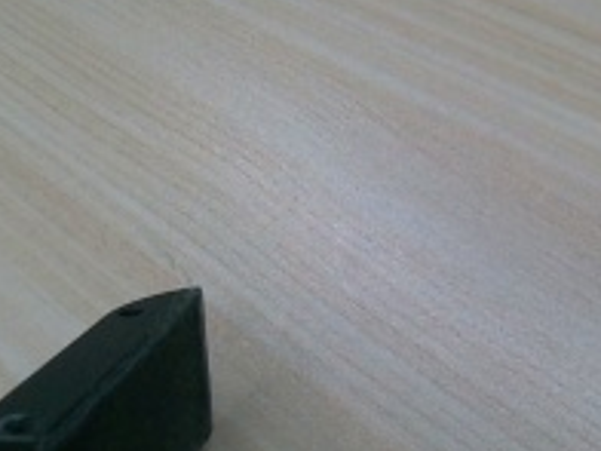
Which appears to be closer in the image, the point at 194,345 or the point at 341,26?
the point at 194,345

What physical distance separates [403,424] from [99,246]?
6.2 cm

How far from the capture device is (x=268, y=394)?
0.10 m

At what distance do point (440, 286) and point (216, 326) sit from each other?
0.123 feet

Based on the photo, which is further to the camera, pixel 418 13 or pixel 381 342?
pixel 418 13

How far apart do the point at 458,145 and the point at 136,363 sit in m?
0.08

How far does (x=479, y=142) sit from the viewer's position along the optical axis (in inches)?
4.91

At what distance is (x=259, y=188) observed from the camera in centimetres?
12.6

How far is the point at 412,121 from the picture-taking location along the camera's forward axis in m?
0.13

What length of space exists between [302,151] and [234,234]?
0.02m

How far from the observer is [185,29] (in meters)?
0.15

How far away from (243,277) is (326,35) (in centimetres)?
5.9

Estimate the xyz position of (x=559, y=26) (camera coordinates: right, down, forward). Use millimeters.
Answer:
(55, -43, 138)

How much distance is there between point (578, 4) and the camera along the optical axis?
0.14 meters

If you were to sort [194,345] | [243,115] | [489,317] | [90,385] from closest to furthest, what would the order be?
1. [90,385]
2. [194,345]
3. [489,317]
4. [243,115]

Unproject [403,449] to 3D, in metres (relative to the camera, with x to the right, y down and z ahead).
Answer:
(0.015, 0.033, 0.097)

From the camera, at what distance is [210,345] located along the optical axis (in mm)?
111

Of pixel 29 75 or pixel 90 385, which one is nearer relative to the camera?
pixel 90 385

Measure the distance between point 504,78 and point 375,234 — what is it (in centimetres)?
4.5

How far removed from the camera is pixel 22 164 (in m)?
0.14

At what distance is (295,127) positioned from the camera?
133mm

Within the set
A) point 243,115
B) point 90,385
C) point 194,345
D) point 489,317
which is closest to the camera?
point 90,385

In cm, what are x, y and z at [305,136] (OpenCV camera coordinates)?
(0.1, -1.7, 13.2)
